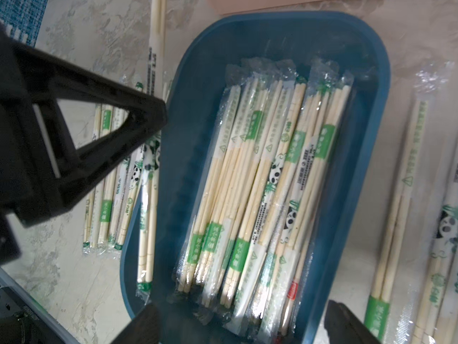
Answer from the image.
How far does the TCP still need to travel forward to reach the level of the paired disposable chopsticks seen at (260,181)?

Close to 13.7 cm.

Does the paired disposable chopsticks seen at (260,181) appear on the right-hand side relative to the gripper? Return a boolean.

true

